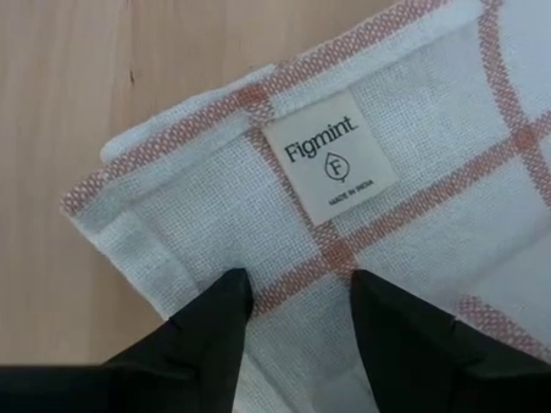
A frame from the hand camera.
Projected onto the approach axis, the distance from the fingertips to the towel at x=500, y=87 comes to 3 centimeters.
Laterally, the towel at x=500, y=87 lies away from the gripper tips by 6 centimeters to the right.
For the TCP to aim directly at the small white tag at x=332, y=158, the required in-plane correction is 1 centimeter to the right and 3 centimeters up.
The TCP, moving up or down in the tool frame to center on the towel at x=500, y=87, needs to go 5 centimeters up.
